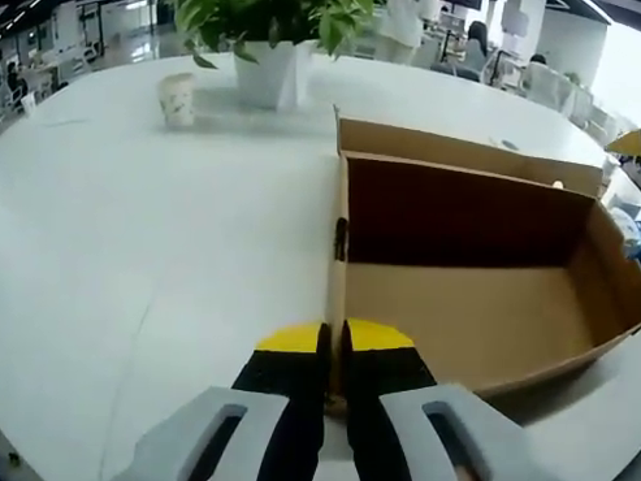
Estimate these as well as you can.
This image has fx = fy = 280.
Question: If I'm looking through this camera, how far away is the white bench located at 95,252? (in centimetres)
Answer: About 21.6 cm from the camera.

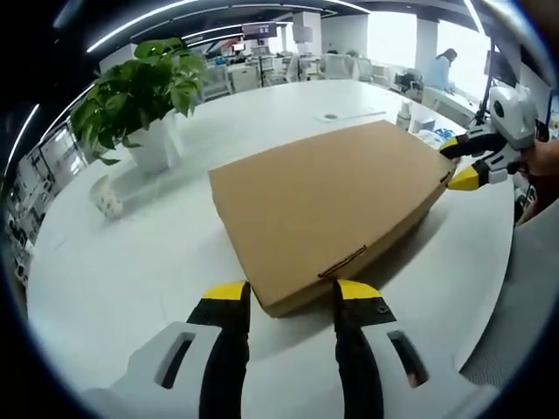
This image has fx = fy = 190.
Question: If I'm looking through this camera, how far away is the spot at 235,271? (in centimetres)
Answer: About 20.6 cm from the camera.

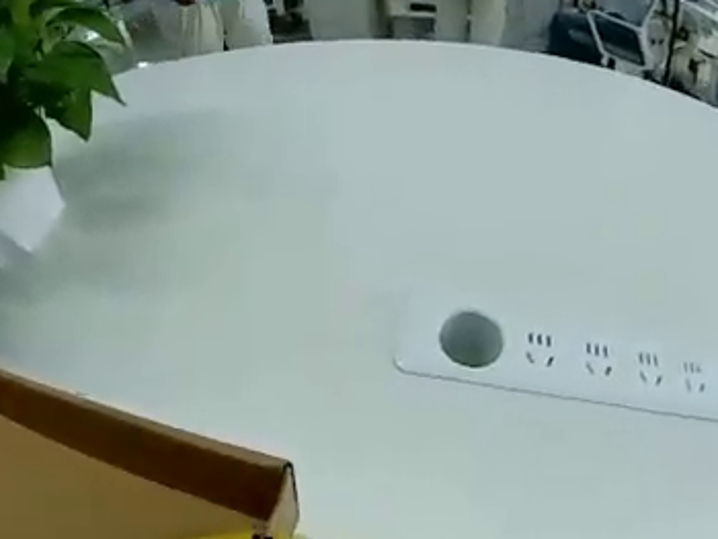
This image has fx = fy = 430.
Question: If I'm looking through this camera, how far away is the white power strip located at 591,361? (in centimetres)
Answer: About 24.8 cm from the camera.

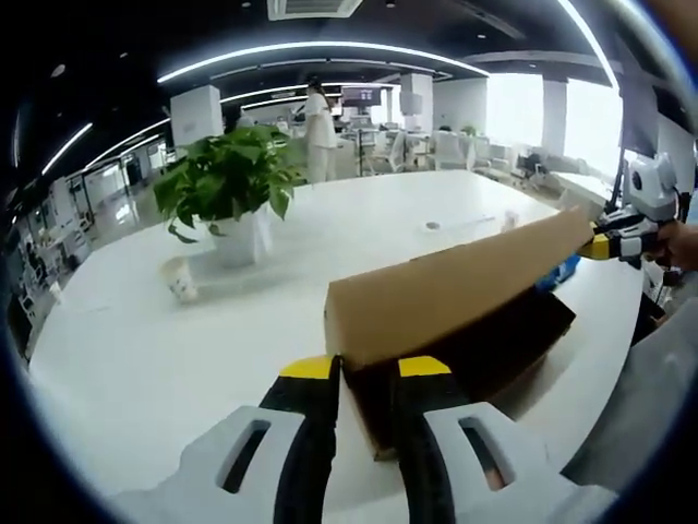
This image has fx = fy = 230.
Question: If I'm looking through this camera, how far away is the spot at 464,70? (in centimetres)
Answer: About 417.7 cm from the camera.

